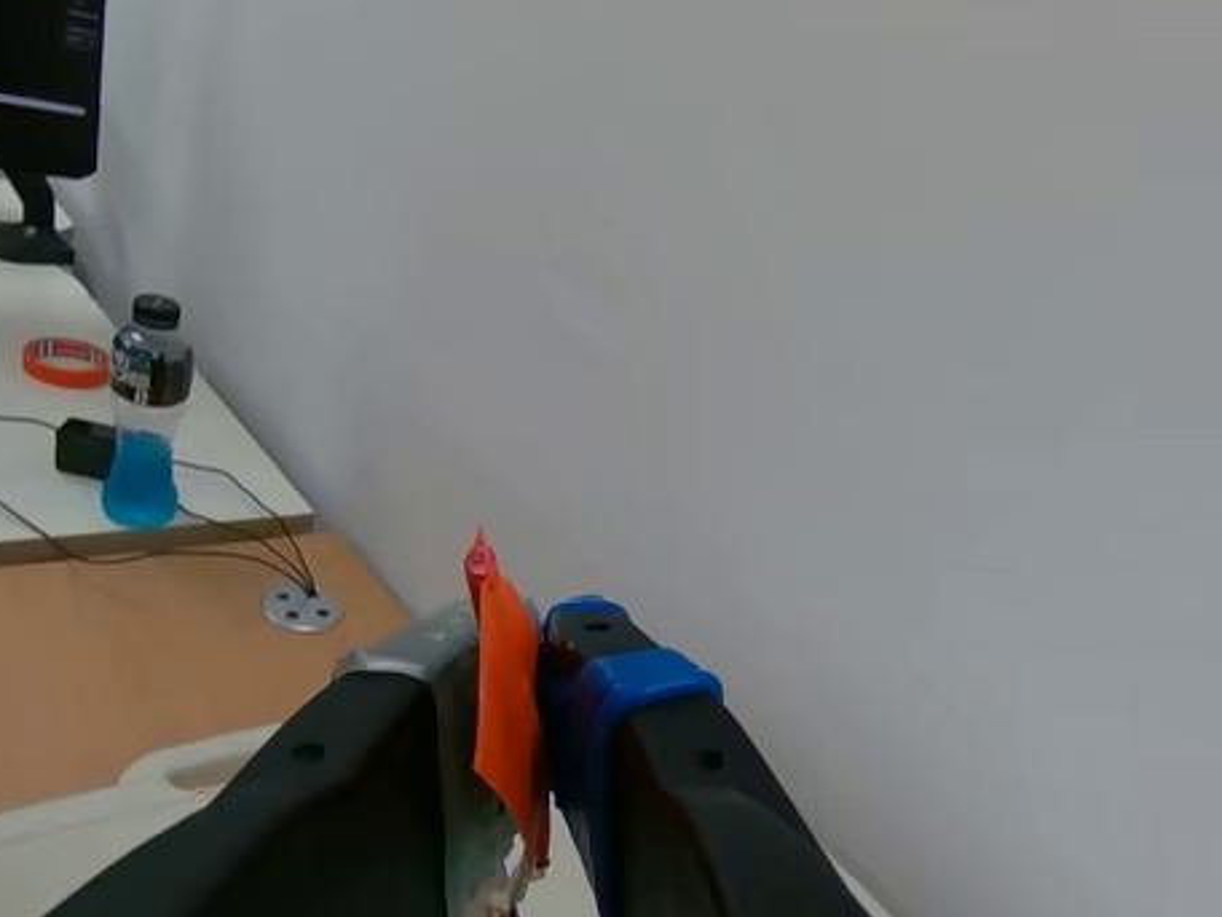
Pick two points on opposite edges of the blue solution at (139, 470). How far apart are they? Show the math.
Real span ≈ 9.1 cm
Opposite edges: (139, 433), (139, 526)
Span in pixels = 526 − 433 = 93 px
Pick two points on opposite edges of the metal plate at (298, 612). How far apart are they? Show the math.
Real span ≈ 7.2 cm
Opposite edges: (263, 608), (341, 608)
Span in pixels = 341 − 263 = 78 px
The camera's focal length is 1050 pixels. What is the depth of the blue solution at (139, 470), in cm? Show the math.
Distance = focal length × real span / span in pixels = 1050 × 9.1 / 93 = 102.7 cm
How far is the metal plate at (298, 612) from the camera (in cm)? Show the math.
Distance = focal length × real span / span in pixels = 1050 × 7.2 / 78 = 96.9 cm
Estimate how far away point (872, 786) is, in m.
0.688
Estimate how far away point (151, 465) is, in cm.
99.6
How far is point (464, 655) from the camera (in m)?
0.112
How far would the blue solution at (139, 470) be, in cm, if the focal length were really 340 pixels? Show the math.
Distance = focal length × real span / span in pixels = 340 × 9.1 / 93 = 33.3 cm
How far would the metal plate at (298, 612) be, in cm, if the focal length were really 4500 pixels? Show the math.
Distance = focal length × real span / span in pixels = 4500 × 7.2 / 78 = 415.4 cm
